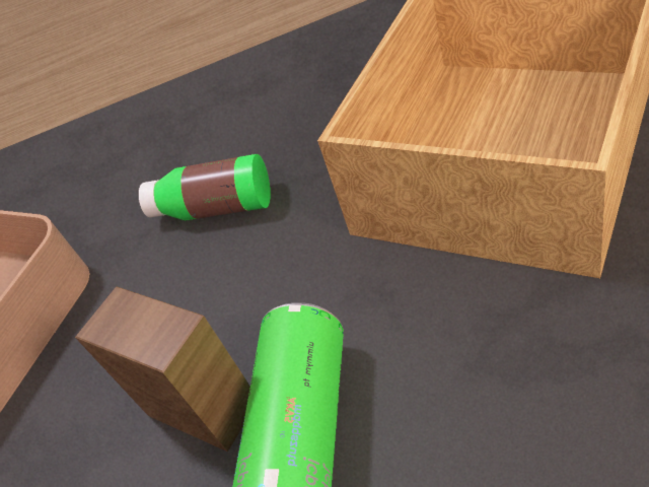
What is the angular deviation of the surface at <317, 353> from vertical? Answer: 46°.
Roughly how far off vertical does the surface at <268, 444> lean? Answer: 87°.
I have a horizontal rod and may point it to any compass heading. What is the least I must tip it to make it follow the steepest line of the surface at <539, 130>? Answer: 0°.
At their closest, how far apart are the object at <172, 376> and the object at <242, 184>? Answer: 13.6 cm.
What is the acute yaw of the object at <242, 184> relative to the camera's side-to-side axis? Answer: 3°.
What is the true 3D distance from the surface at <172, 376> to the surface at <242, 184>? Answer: 21.0 cm.
